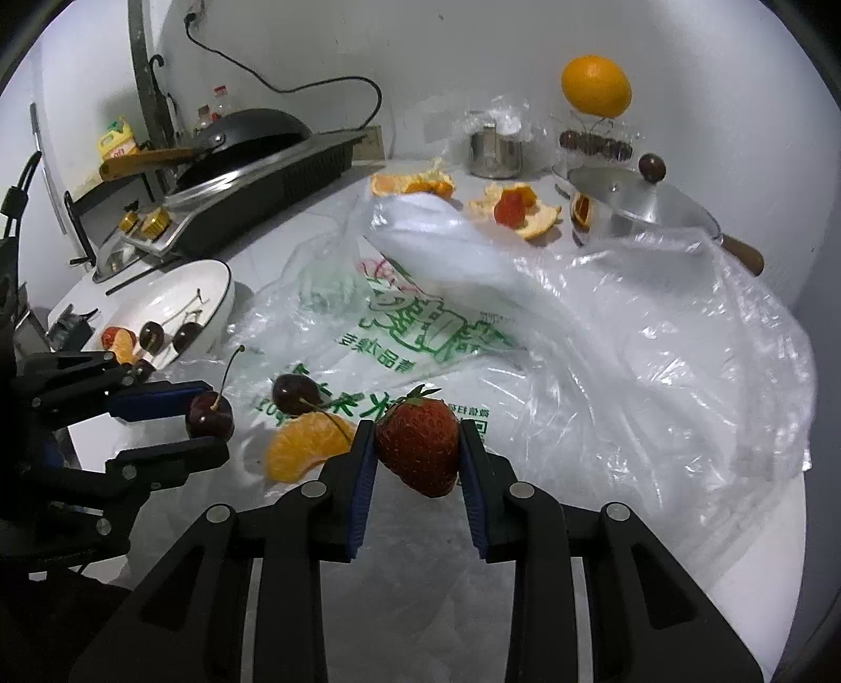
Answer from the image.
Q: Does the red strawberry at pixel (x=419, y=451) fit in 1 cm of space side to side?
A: no
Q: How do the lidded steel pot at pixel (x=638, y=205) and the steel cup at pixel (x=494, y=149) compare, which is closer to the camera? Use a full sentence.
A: The nearer to the camera, of the lidded steel pot at pixel (x=638, y=205) and the steel cup at pixel (x=494, y=149), is the lidded steel pot.
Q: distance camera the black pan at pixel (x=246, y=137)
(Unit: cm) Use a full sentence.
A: Relative to the camera, the black pan at pixel (x=246, y=137) sits at a depth of 41.4 cm.
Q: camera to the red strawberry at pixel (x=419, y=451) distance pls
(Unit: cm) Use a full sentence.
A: In this image, the depth of the red strawberry at pixel (x=419, y=451) is roughly 10.5 cm.
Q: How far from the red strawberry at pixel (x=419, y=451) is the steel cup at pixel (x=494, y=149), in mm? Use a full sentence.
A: Between the steel cup at pixel (x=494, y=149) and the red strawberry at pixel (x=419, y=451), the distance is 454 mm.
